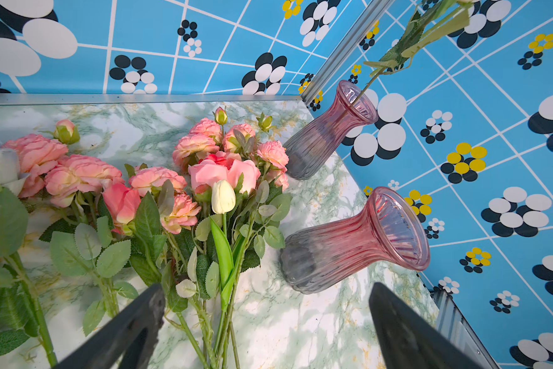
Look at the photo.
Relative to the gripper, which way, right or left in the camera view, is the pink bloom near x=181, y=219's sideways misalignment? Left
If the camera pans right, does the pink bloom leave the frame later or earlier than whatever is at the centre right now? Earlier
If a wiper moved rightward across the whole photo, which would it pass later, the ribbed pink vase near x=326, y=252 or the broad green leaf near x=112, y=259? The ribbed pink vase
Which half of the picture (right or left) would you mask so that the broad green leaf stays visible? Right
